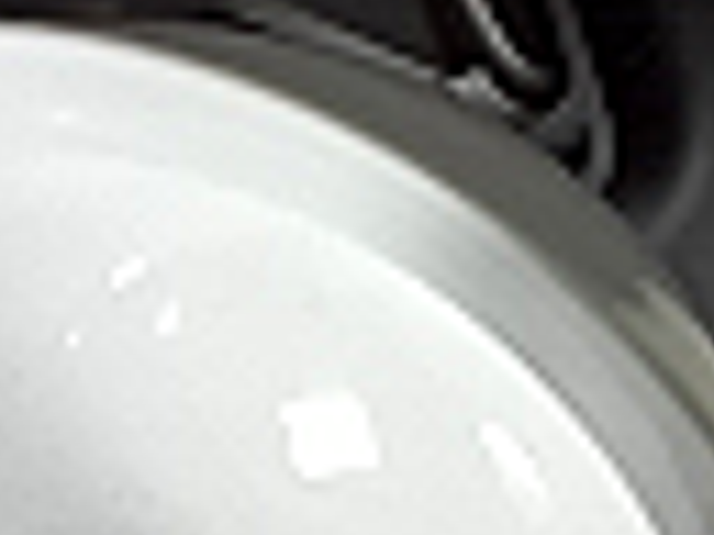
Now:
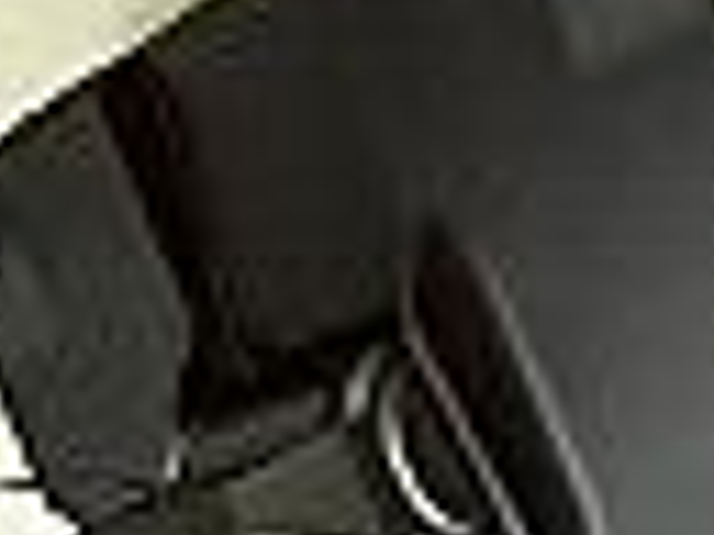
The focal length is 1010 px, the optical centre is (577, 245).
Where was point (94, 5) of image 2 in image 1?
out of view
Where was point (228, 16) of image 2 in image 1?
out of view
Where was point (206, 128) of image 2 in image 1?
out of view
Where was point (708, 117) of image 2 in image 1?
out of view
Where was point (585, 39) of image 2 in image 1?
out of view
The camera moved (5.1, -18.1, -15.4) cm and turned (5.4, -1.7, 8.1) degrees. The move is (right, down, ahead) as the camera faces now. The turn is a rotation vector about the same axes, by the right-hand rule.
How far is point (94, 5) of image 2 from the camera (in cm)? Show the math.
Match in image 1: out of view, so can't triangulate
Estimated depth ≈ 96.8 cm
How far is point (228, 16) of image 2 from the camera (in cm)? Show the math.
Match in image 1: out of view, so can't triangulate
Estimated depth ≈ 65.7 cm
